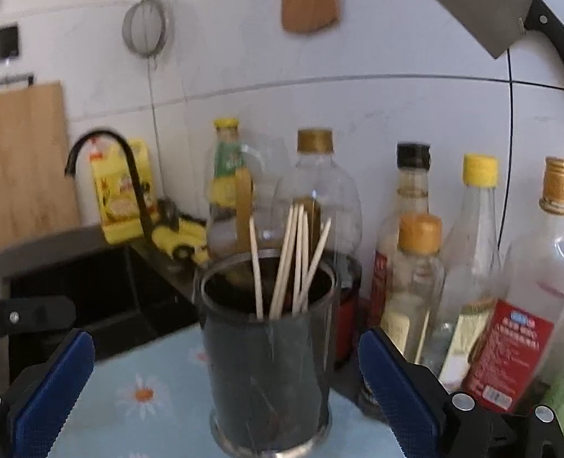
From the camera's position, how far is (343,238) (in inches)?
12.57

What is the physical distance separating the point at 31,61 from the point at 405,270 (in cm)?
84.0

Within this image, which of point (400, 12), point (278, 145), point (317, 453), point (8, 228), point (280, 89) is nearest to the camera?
point (317, 453)

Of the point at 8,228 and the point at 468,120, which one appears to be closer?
the point at 468,120

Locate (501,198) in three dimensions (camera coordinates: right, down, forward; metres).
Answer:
(0.207, -0.029, 0.267)

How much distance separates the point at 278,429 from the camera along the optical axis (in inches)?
9.27

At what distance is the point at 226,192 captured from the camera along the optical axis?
496 millimetres

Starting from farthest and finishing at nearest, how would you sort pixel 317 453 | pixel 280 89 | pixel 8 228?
pixel 8 228 → pixel 280 89 → pixel 317 453

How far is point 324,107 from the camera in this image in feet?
1.307

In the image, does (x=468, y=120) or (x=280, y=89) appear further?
(x=280, y=89)

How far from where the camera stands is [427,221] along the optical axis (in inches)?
9.22

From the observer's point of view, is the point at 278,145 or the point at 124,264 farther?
the point at 124,264

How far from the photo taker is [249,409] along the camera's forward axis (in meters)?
0.228

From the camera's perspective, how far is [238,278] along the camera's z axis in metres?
0.282

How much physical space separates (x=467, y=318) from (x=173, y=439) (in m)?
0.288

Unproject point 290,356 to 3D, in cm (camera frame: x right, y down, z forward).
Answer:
(0.7, 8.3, 20.9)

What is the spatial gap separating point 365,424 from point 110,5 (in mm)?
975

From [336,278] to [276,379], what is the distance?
0.270 feet

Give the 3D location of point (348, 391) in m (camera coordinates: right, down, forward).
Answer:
(0.078, 0.173, 0.333)

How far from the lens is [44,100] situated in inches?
22.94

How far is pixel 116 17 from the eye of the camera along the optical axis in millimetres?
656

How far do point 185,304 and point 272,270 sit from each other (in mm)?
293

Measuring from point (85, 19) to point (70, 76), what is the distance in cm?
15.6
